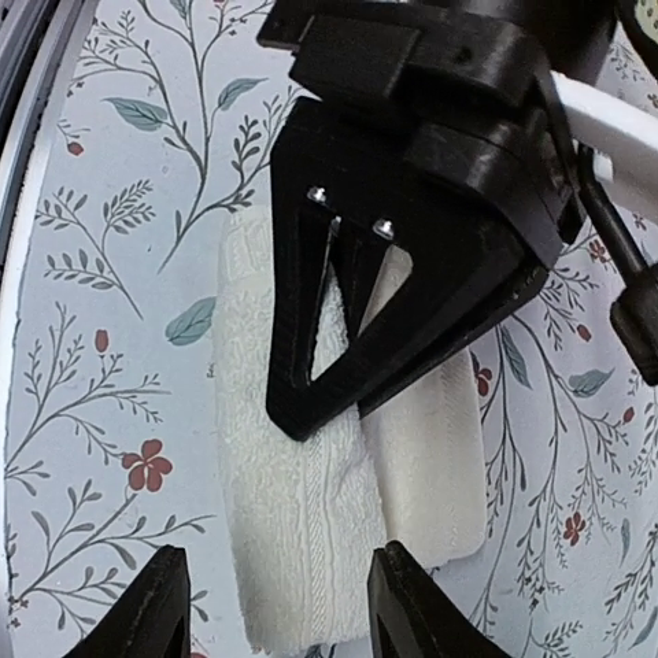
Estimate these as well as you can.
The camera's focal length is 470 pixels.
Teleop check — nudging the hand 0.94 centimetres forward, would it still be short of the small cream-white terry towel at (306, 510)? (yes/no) Yes.
